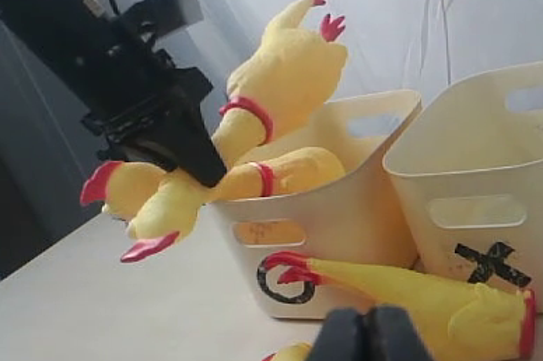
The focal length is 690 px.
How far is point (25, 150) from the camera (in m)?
1.92
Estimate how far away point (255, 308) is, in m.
0.72
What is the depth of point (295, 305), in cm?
65.7
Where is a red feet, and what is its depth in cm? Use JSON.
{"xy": [95, 185], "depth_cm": 54.8}
